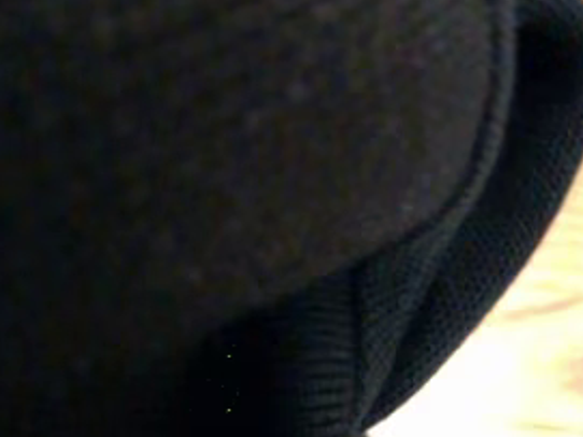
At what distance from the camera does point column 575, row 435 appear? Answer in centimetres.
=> 37.1
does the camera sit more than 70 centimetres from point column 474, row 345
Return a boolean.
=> False
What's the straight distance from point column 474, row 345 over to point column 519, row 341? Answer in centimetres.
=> 2.3
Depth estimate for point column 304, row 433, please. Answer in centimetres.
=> 7.5
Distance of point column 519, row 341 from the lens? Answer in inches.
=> 13.5
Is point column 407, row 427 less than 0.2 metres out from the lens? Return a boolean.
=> False
